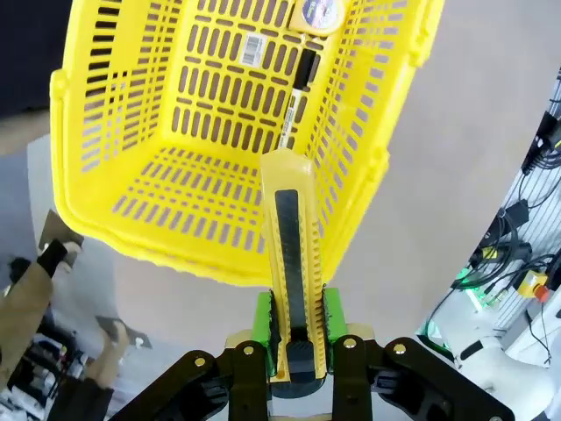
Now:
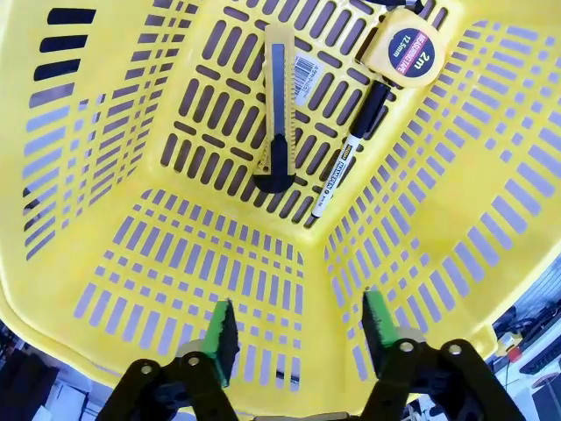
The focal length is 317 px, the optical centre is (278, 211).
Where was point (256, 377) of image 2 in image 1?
[241, 246]
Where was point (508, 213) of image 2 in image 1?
[377, 74]
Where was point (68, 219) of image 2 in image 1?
[108, 154]
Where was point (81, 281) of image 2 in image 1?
[117, 193]
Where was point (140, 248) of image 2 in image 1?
[159, 177]
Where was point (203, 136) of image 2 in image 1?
[197, 103]
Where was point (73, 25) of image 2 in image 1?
[106, 30]
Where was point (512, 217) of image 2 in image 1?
[379, 75]
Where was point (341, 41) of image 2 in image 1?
[274, 19]
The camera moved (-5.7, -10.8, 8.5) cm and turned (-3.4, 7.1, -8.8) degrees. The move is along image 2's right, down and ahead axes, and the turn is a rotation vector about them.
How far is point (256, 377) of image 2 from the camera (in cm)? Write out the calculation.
In image 1: (241, 246)
Lens distortion: too large to triangulate
Estimated depth ≈ 19.9 cm
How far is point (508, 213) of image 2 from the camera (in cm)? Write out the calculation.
In image 1: (377, 74)
Lens distortion: too large to triangulate
Estimated depth ≈ 13.7 cm
